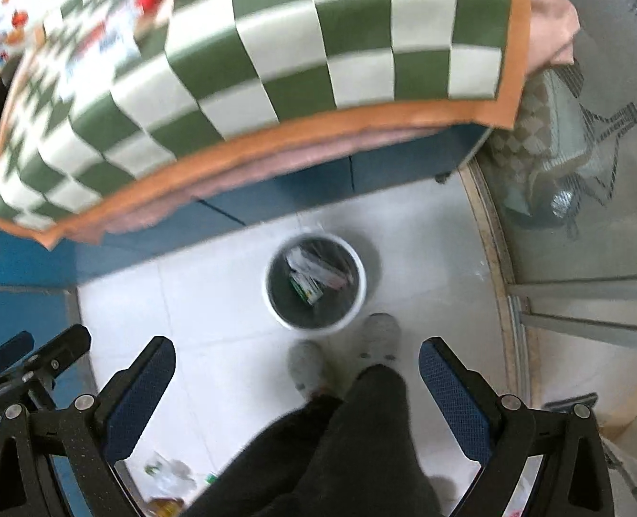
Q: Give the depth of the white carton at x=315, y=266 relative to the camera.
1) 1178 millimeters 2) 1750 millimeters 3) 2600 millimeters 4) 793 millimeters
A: 4)
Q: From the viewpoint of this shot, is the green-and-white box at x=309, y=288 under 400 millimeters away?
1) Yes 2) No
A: 2)
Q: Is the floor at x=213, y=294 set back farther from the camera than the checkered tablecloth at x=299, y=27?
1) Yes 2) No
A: 1)
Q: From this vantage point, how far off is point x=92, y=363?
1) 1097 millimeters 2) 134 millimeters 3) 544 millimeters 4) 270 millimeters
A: 1)
